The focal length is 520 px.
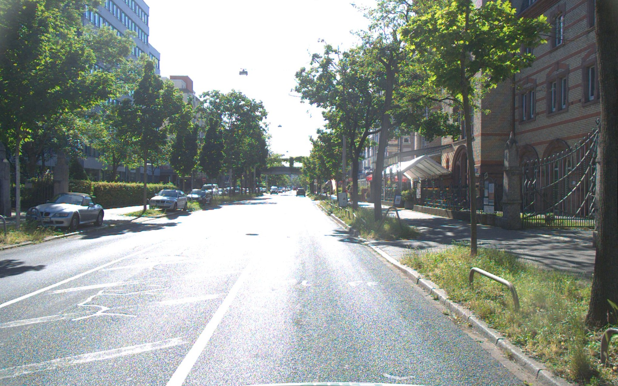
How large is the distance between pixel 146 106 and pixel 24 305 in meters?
25.2

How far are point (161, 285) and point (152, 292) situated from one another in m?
0.64

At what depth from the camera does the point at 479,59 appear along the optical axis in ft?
33.1

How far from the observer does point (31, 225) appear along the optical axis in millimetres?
17764

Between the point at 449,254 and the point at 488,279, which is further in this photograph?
the point at 449,254

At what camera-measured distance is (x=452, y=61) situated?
10.2 meters

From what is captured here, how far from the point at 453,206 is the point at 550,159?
721 cm

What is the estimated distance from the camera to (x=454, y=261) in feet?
29.3

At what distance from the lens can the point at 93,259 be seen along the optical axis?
11482 mm

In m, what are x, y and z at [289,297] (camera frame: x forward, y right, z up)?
(7.43, -0.36, -1.47)

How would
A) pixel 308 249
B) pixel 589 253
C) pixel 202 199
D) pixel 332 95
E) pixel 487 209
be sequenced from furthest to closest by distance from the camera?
pixel 202 199 → pixel 332 95 → pixel 487 209 → pixel 308 249 → pixel 589 253

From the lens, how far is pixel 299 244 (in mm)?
14883

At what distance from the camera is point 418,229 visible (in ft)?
57.8

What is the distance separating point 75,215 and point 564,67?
2311 centimetres

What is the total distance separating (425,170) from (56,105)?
31230mm

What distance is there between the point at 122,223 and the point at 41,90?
8556 mm

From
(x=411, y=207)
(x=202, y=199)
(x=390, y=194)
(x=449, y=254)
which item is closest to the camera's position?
(x=449, y=254)

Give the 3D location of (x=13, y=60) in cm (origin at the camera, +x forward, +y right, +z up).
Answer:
(1591, -920, 376)

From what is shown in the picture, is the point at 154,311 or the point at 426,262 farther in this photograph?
the point at 426,262

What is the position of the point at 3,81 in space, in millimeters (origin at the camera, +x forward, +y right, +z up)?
(15507, -9277, 3074)

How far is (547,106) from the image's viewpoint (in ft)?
90.1

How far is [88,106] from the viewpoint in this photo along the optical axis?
1798 cm

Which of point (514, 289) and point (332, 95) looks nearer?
point (514, 289)
